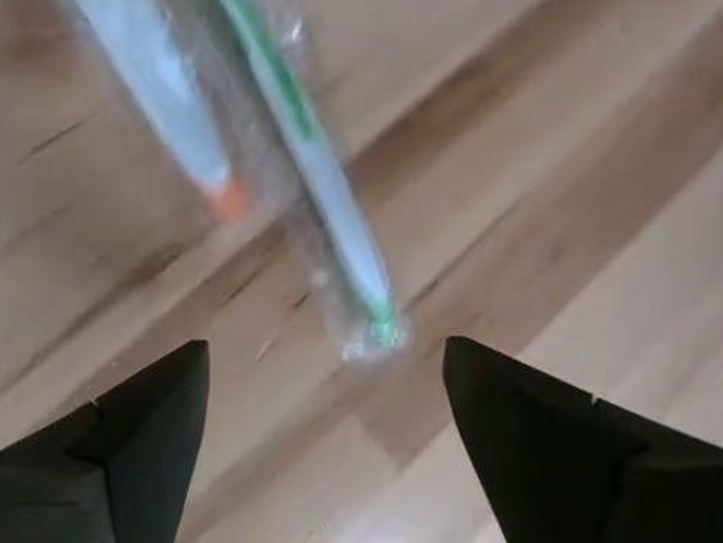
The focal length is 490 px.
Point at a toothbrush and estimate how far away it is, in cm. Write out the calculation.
Position in the image: (131, 29)
Endpoints: (147, 116), (196, 87)
Apparent size = sqrt((196 - 147)**2 + (116 - 87)**2) = 57 px
Actual size ~ 1.3 cm
Depth = focal length * actual size / apparent size = 490 * 1.3 / 57 = 11.2 cm
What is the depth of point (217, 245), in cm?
11.9
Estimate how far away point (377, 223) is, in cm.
13.3
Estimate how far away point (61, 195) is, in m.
0.105
